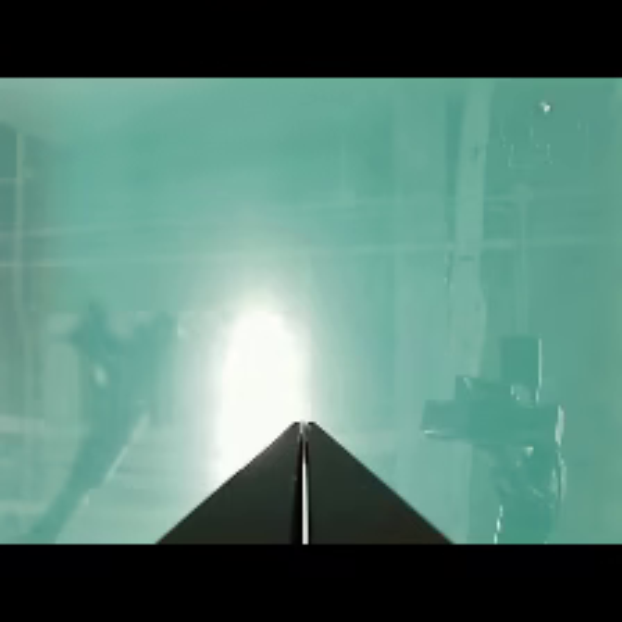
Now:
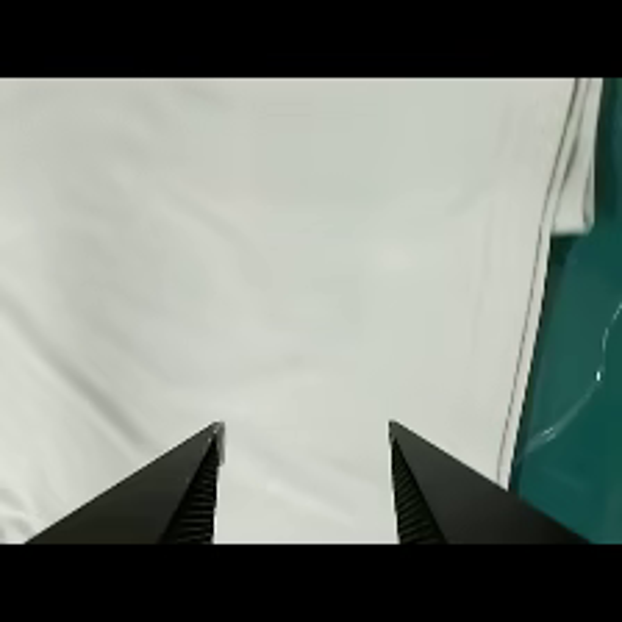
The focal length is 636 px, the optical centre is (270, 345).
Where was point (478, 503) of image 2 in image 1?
on the gripper
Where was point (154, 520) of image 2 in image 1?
on the gripper
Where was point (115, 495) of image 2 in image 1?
on the gripper
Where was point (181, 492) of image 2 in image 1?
on the gripper
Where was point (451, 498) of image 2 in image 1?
on the gripper
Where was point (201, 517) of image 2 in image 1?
on the gripper
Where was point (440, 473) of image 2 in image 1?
on the gripper
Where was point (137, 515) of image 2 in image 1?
on the gripper
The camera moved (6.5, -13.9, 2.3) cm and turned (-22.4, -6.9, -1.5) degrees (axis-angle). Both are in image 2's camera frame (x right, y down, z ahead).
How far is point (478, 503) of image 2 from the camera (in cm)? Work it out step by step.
Same point in image 1: it moves with the camera, so can't triangulate
Depth ≈ 12.0 cm
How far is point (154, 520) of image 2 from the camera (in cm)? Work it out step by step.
Same point in image 1: it moves with the camera, so can't triangulate
Depth ≈ 11.1 cm
